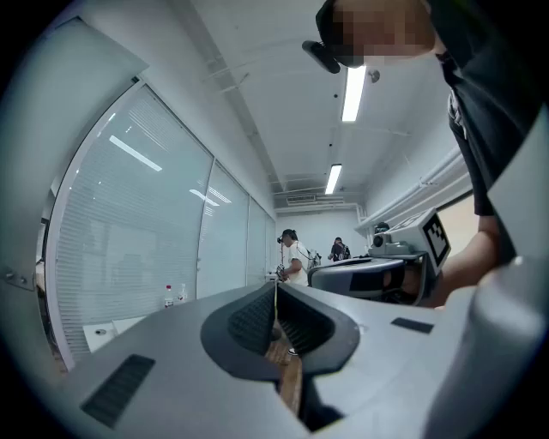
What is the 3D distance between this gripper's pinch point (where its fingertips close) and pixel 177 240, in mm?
1158

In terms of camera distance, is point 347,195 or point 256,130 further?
point 347,195

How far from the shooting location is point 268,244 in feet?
11.289

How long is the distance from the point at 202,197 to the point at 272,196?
306.0 centimetres

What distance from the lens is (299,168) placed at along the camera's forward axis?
3.281 meters

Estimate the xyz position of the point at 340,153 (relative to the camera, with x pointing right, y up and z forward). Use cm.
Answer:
(142.4, 142.0, 244.5)

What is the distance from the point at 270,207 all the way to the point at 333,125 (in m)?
2.668

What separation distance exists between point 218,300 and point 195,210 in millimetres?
1305

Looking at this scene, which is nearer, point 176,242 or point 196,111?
point 176,242

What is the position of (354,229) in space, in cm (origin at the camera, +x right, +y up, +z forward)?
(269.8, -33.6, 397.5)

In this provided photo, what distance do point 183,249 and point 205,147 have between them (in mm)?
1113

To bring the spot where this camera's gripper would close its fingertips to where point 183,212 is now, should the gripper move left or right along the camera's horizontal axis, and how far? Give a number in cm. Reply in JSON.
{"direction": "left", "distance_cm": 81.4}

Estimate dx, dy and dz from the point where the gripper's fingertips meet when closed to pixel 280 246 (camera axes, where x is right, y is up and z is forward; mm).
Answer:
(164, -867, 4213)

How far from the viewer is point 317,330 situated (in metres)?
0.062

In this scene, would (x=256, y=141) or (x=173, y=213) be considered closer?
(x=173, y=213)

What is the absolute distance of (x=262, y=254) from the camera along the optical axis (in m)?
2.982

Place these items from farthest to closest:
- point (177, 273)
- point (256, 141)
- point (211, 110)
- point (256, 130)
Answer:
point (256, 141) > point (256, 130) > point (211, 110) > point (177, 273)

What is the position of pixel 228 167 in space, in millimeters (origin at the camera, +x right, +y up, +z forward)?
(-665, 746, 1725)

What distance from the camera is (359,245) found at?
3863 millimetres

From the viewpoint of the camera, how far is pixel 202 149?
1.221 m

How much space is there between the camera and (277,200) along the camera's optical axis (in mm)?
4466

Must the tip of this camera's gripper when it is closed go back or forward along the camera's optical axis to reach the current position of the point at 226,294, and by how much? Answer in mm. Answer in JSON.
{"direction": "back", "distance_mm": 34}

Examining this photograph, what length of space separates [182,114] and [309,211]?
421.5 cm

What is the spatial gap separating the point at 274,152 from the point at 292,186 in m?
1.534

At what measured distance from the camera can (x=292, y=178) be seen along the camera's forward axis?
3.683 m

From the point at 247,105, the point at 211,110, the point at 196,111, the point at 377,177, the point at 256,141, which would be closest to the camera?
the point at 196,111

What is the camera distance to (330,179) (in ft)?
8.942
